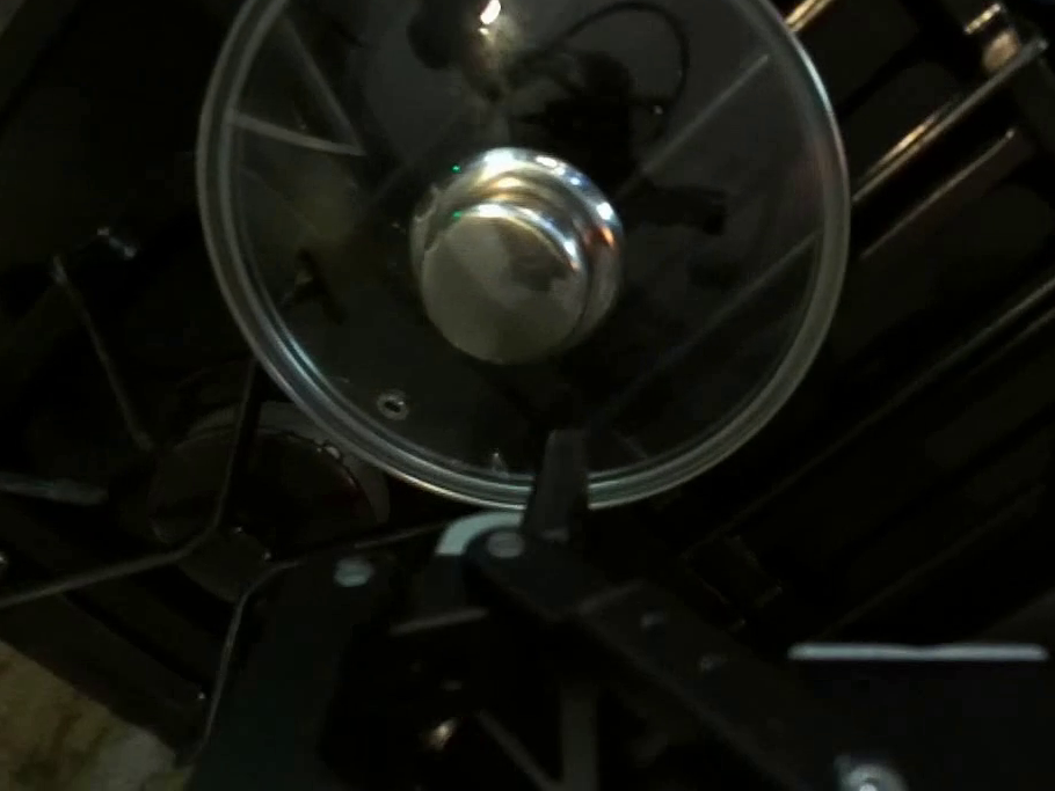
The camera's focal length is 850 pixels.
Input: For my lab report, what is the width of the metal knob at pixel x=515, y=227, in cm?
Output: It's about 5.4 centimetres across.
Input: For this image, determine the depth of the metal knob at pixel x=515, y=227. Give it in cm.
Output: 21.2 centimetres or so.
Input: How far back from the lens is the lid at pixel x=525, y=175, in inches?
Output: Maybe 8.9 inches.
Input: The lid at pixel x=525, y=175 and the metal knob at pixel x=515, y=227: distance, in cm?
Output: They're about 2.2 centimetres apart.
